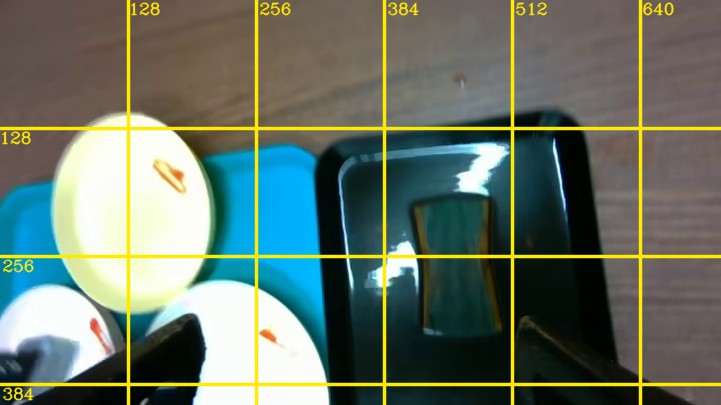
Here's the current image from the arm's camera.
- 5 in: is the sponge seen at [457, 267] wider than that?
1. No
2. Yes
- 1
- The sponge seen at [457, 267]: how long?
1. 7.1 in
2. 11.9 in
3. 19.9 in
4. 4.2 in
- 4
